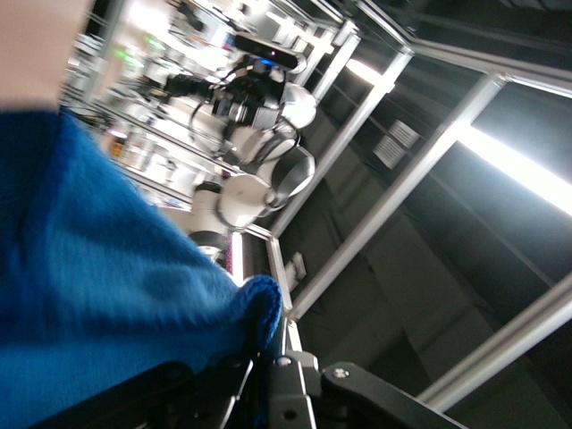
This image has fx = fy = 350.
The real-world distance between the point at <73, 144> and the towel seen at <98, 268> is approximately 7.6 cm.
The camera is separated from the point at <165, 350> by 15.5 cm.
The depth of the towel seen at <98, 268> is 18.5 cm.
Measured from the camera, the point at <366, 102> sits behind the point at <503, 342> by 92.6 cm.
